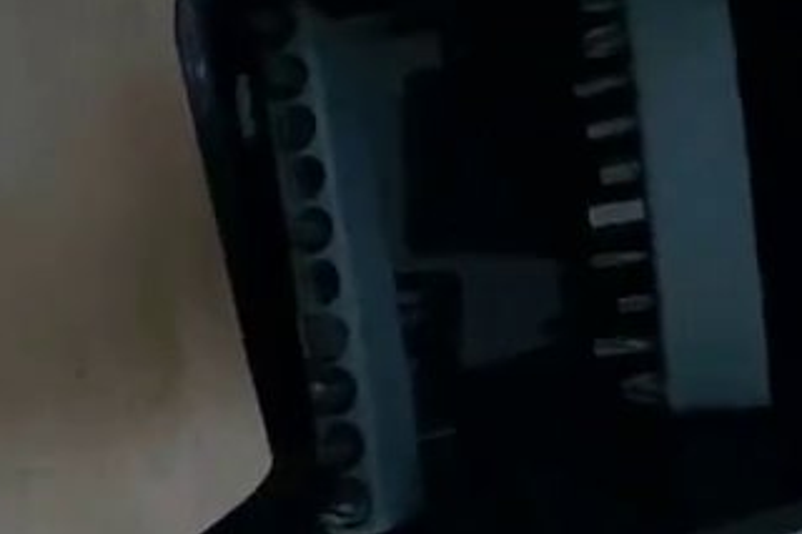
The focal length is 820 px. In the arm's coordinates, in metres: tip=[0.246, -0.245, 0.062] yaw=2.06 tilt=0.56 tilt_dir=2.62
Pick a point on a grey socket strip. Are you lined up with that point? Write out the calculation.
Grey socket strip: pixel (349, 462)
Where the gripper would land: (399, 484)
Error right in the picture ≈ -0.007 m
Error up in the picture ≈ 0.004 m
Picture right, in the arm's axes = (cos(yaw), sin(yaw)) = (cos(2.06), sin(2.06)) = (-0.470, 0.883)
Picture up, in the arm's axes = (-sin(yaw), cos(yaw)) = (-0.883, -0.470)
Move = error right × picture right + error up × picture up = -0.007 × (-0.470, 0.883) + 0.004 × (-0.883, -0.470) = (0.000, -0.008) m
New position = tip + move = (0.246, -0.245) + (0.000, -0.008) = (0.246, -0.253) m
Distance to move = √(0.000² + (-0.008)²) = 0.008 m
Lined up (within 0.02 m)? 0.008 < 0.02, so yes
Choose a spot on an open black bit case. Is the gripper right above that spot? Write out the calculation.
Open black bit case: pixel (537, 274)
Where the gripper would land: (399, 484)
Error right in the picture ≈ 0.036 m
Error up in the picture ≈ 0.029 m
Picture right, in the arm's axes = (cos(yaw), sin(yaw)) = (cos(2.06), sin(2.06)) = (-0.470, 0.883)
Picture up, in the arm's axes = (-sin(yaw), cos(yaw)) = (-0.883, -0.470)
Move = error right × picture right + error up × picture up = 0.036 × (-0.470, 0.883) + 0.029 × (-0.883, -0.470) = (-0.043, 0.018) m
New position = tip + move = (0.246, -0.245) + (-0.043, 0.018) = (0.203, -0.227) m
Distance to move = √((-0.043)² + 0.018²) = 0.047 m
Lined up (within 0.02 m)? 0.047 ≥ 0.02, so no
